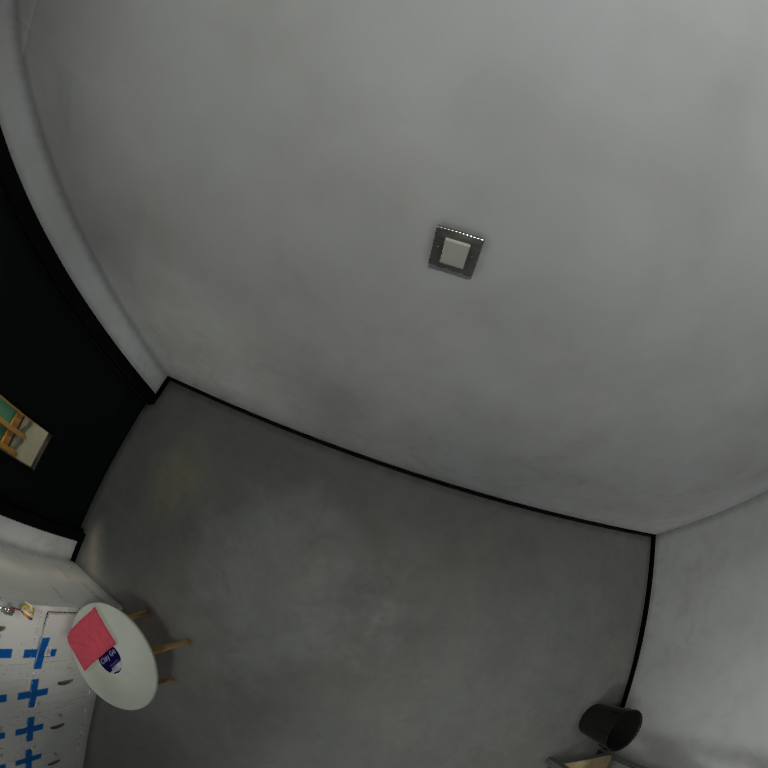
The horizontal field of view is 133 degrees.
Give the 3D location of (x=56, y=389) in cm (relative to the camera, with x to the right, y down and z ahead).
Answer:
(-142.2, 2.4, 93.0)

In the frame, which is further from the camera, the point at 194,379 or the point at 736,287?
the point at 194,379

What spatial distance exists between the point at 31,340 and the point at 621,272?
1817 millimetres

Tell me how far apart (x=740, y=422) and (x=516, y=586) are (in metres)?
1.18

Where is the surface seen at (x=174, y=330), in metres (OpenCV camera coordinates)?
(-0.868, -0.222, 1.166)

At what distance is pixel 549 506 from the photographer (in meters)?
1.39

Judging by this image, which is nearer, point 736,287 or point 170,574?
point 736,287

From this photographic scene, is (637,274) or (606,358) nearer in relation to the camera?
(637,274)

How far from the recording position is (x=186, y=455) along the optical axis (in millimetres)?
1463

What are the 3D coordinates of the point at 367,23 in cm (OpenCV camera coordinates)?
(-2.3, -49.7, 25.8)

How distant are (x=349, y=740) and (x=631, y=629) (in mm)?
1549

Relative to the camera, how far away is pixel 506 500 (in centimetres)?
146.5

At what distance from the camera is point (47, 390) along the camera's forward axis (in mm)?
879

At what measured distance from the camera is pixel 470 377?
2.714 feet

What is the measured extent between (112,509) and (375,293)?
1.74m

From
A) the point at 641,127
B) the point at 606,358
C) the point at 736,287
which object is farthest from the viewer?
the point at 606,358

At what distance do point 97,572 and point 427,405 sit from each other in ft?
6.04

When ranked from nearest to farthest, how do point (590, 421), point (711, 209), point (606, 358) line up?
point (711, 209) < point (606, 358) < point (590, 421)

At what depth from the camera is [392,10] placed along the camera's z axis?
0.770ft

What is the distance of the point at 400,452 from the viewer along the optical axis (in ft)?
4.50

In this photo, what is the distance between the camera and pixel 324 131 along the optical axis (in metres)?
0.42

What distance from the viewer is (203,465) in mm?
1449

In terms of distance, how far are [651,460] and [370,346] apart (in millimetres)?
1000
